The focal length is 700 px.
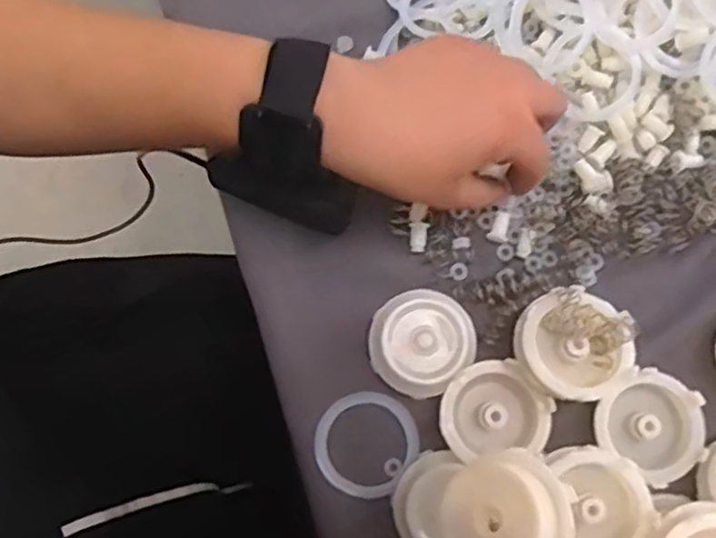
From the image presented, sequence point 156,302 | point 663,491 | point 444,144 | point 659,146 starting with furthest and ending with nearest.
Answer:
point 156,302 > point 659,146 > point 663,491 > point 444,144

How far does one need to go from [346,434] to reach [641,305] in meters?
0.171

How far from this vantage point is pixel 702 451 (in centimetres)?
34.8

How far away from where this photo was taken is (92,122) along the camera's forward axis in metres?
0.300

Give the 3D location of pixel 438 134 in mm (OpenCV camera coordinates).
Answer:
(34, -57, 299)

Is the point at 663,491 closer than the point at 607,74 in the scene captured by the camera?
Yes

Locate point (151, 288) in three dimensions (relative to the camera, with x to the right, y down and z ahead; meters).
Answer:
(-0.146, 0.014, 0.491)

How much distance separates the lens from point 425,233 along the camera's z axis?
0.377 m

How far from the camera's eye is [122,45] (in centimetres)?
29.1

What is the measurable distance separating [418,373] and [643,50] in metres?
0.218

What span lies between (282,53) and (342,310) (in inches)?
5.64

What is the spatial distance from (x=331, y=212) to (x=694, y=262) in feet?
0.653

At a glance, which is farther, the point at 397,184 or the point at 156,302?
the point at 156,302

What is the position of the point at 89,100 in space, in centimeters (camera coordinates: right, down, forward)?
(-11.2, -7.0, 29.1)

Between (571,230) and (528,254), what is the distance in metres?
0.026

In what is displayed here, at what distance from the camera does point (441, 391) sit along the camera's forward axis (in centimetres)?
35.5

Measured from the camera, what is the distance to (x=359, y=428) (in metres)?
0.360

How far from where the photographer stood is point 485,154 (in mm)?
302

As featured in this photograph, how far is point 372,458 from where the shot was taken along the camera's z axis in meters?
0.358

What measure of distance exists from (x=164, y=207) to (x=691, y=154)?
0.916m

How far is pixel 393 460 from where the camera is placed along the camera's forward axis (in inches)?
14.10

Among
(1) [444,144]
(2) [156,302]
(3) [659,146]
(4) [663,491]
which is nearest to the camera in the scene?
(1) [444,144]
